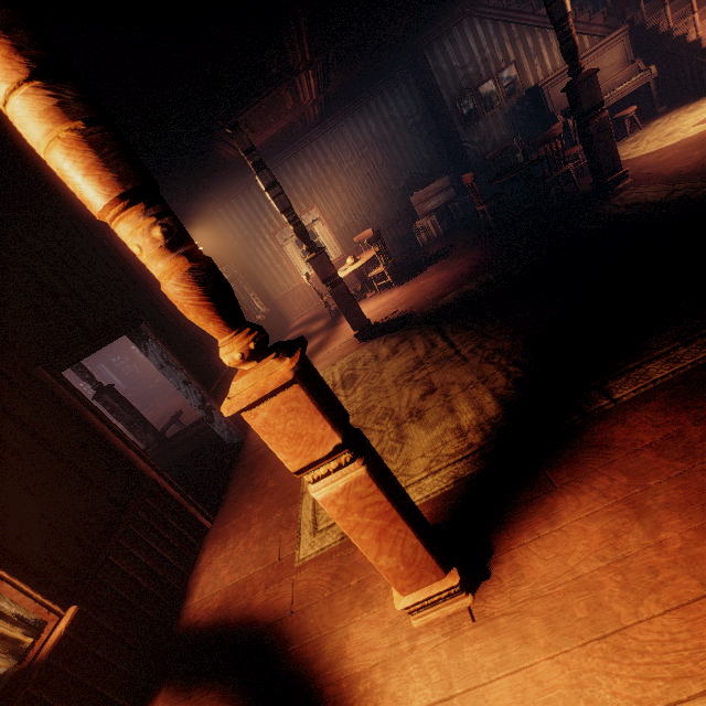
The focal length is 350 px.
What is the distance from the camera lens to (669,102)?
779 cm

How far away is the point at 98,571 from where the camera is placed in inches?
108

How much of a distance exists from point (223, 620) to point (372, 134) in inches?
410

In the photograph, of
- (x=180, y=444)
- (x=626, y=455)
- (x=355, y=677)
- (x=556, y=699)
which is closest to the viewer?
(x=556, y=699)

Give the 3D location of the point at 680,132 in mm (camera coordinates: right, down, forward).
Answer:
(5407, -3638, 5836)

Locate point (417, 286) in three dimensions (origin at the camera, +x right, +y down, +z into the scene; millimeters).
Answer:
(1271, -1315, 6953)

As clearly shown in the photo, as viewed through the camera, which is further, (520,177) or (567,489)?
(520,177)

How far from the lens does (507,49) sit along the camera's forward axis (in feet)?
25.6

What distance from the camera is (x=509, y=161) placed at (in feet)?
28.2

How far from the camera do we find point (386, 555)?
1.77 metres

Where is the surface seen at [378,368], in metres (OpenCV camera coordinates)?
(0.35, 0.22, 4.79)

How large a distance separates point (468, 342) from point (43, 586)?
4.18 meters

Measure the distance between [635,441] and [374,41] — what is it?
24.0 feet

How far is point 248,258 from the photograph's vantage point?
10383mm

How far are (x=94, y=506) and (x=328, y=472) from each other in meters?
2.65

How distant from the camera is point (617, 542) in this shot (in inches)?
69.1

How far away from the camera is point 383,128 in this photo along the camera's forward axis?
9.34m

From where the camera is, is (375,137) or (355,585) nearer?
(355,585)

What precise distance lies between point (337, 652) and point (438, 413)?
1.93 m

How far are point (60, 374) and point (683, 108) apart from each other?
10.9 meters

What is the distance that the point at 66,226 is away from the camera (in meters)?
4.54

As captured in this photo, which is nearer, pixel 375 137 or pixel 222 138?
pixel 222 138

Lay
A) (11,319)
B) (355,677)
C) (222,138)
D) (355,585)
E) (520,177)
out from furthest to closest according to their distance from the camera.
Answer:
(520,177), (222,138), (11,319), (355,585), (355,677)
